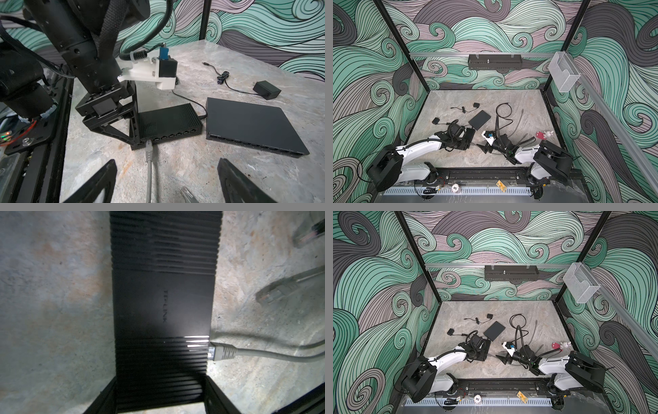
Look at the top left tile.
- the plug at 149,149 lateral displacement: 29 millimeters to the left
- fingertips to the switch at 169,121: 141 millimeters
